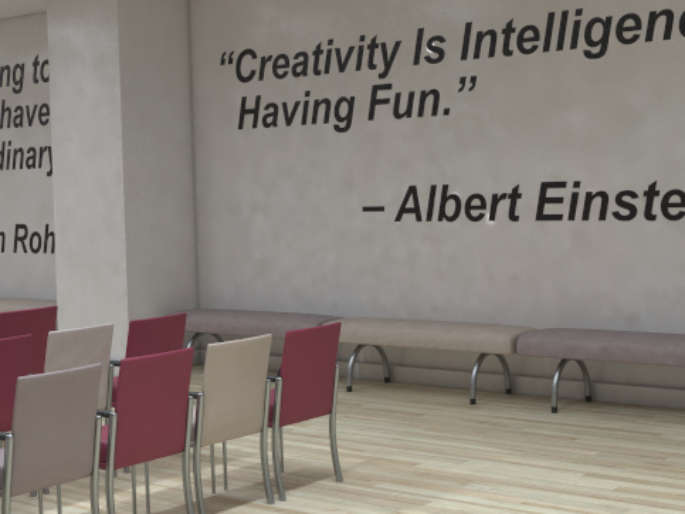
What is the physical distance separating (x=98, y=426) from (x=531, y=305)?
15.0 ft

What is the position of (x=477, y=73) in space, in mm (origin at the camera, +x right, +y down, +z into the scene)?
(1048, -1429, 9691)

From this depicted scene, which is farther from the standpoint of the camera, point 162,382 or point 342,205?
point 342,205

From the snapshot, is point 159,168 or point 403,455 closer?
point 403,455

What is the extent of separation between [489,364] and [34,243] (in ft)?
18.9

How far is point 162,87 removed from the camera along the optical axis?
1147 centimetres

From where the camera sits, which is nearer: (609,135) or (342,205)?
(609,135)

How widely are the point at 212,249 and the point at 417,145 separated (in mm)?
2552

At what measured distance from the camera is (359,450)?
7816 mm

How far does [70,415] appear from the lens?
558 centimetres

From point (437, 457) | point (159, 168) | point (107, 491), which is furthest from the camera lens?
point (159, 168)

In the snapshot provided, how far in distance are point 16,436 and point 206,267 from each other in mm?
6407

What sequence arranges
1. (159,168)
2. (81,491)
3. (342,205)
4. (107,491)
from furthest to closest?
(159,168) > (342,205) > (81,491) > (107,491)

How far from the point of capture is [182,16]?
38.2 feet

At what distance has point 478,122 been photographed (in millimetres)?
9715

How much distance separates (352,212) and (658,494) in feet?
15.3

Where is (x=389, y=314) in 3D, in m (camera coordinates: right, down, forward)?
(0.39, 0.47, 10.42)

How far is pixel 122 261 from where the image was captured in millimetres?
11216

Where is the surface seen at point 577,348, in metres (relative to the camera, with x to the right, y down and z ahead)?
(1.62, 0.63, 8.64)

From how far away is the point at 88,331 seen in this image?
7145mm

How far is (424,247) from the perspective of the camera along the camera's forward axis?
1013cm

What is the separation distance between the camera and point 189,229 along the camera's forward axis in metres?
11.8

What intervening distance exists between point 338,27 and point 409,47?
778mm
